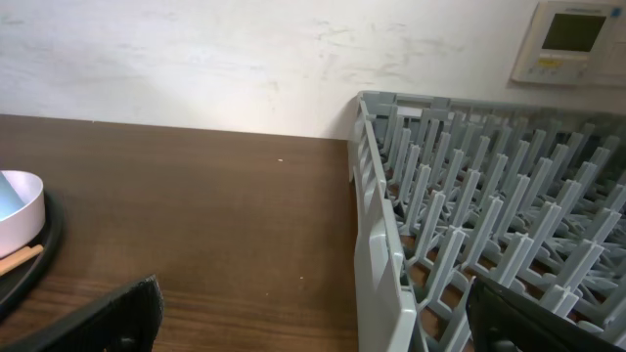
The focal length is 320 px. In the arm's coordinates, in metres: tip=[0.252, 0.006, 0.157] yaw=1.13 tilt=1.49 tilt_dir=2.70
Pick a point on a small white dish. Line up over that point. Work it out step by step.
Small white dish: pixel (22, 216)
Spot straight below the gripper: below the image
Error right in the image ≈ -0.269 m
Error up in the image ≈ 0.172 m
Image right, in the arm's axes = (cos(yaw), sin(yaw)) = (cos(1.13), sin(1.13)) = (0.427, 0.904)
Image up, in the arm's axes = (-sin(yaw), cos(yaw)) = (-0.904, 0.427)
Move = error right × image right + error up × image up = -0.269 × (0.427, 0.904) + 0.172 × (-0.904, 0.427) = (-0.270, -0.170) m
Target = tip + move = (0.252, 0.006) + (-0.270, -0.170) = (-0.018, -0.164) m
Length of the move = √((-0.270)² + (-0.170)²) = 0.319 m
Lined up already (within 0.02 m)? 0.319 ≥ 0.02, so no
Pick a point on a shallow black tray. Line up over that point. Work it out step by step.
Shallow black tray: pixel (18, 282)
Spot straight below the gripper: below the image
Error right in the image ≈ -0.252 m
Error up in the image ≈ 0.129 m
Image right, in the arm's axes = (cos(yaw), sin(yaw)) = (cos(1.13), sin(1.13)) = (0.427, 0.904)
Image up, in the arm's axes = (-sin(yaw), cos(yaw)) = (-0.904, 0.427)
Move = error right × image right + error up × image up = -0.252 × (0.427, 0.904) + 0.129 × (-0.904, 0.427) = (-0.224, -0.173) m
Target = tip + move = (0.252, 0.006) + (-0.224, -0.173) = (0.028, -0.167) m
Length of the move = √((-0.224)² + (-0.173)²) = 0.283 m
Lined up already (within 0.02 m)? 0.283 ≥ 0.02, so no
